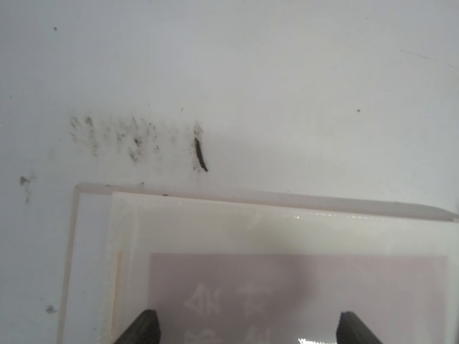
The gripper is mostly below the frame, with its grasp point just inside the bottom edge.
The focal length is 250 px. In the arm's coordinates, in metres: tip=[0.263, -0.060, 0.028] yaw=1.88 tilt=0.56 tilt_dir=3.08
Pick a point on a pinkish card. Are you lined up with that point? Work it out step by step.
Pinkish card: pixel (295, 297)
Where the gripper would land: (247, 310)
Gap right in the image: about 0.023 m
Gap up in the image: about 0.004 m
Image right, in the arm's axes = (cos(yaw), sin(yaw)) = (cos(1.88), sin(1.88)) = (-0.304, 0.953)
Image up, in the arm's axes = (-sin(yaw), cos(yaw)) = (-0.953, -0.304)
Move = gap right * image right + gap up * image up = 0.023 * (-0.304, 0.953) + 0.004 * (-0.953, -0.304) = (-0.011, 0.021) m
Target = tip + move = (0.263, -0.060) + (-0.011, 0.021) = (0.252, -0.039) m
Distance to move = sqrt((-0.011)^2 + 0.021^2) = 0.024 m
Lined up (within 0.02 m)? 0.024 >= 0.02, so no
